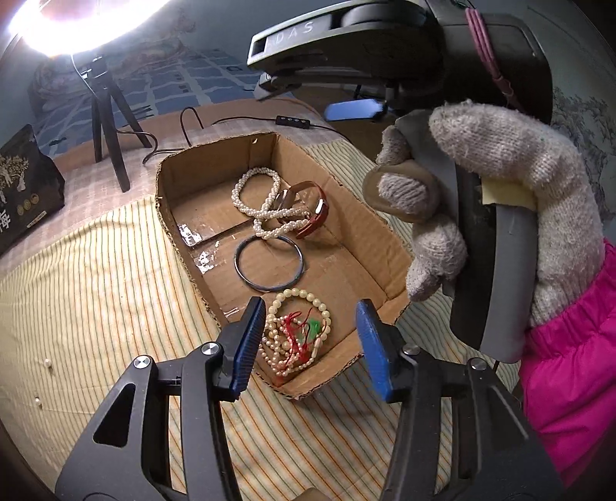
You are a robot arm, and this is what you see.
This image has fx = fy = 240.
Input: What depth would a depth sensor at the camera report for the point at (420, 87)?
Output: about 6.1 centimetres
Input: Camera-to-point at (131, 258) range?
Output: about 20.6 centimetres
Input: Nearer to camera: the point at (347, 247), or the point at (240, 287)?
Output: the point at (240, 287)
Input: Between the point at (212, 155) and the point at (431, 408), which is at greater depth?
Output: the point at (212, 155)
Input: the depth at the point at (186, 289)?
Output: about 20.7 centimetres
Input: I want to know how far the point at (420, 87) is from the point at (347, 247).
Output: about 22.2 centimetres
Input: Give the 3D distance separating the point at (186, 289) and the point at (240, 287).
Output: about 5.5 centimetres
